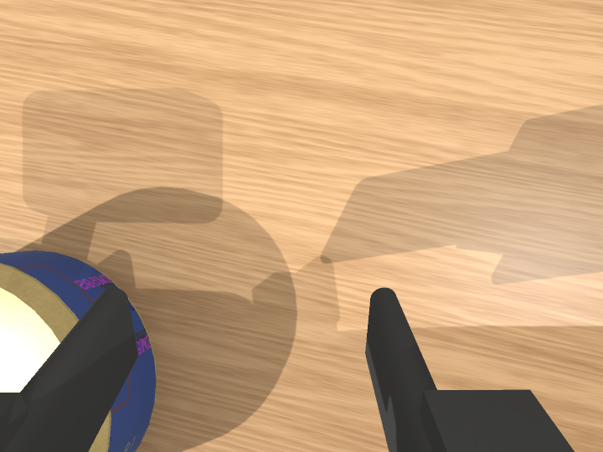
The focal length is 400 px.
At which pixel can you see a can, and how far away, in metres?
(48, 315), 0.102 metres

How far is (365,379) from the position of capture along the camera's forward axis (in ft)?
0.42

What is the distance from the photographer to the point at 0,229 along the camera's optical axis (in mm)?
141

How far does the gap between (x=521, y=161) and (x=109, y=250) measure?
5.41 inches

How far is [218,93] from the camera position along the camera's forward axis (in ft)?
0.43

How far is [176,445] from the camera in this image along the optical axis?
135 mm

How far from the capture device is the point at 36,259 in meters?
0.12

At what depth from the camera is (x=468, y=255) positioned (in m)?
0.12

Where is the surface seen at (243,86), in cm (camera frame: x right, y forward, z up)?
(-1.9, 13.1, 4.6)

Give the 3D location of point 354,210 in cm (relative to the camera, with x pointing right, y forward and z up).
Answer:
(1.7, 12.7, 0.5)

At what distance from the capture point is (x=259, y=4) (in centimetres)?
13.0

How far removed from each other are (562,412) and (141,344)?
0.432ft

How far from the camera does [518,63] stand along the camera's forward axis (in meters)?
0.12

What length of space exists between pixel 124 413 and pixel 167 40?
0.12 meters

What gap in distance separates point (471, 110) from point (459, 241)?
41 millimetres

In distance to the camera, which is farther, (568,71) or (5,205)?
(5,205)
